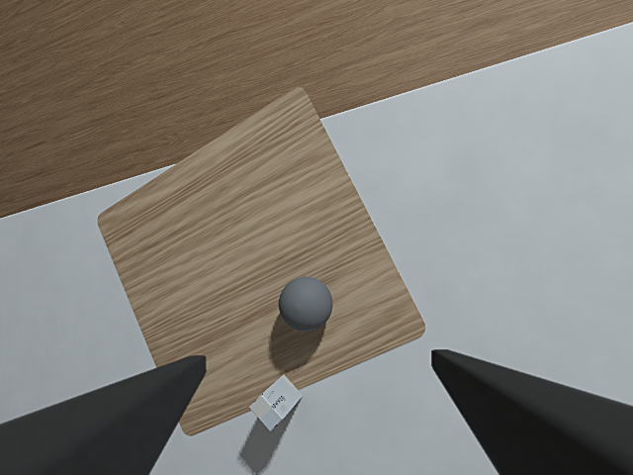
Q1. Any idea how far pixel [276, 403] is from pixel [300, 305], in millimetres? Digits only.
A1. 92

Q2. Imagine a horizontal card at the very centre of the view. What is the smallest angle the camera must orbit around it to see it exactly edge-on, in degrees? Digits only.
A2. 74

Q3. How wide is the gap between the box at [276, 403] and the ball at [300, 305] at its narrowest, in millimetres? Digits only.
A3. 57

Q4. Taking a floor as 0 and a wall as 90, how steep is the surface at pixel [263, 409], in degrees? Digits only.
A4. 0

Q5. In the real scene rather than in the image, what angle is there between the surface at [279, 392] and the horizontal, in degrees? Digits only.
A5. 90

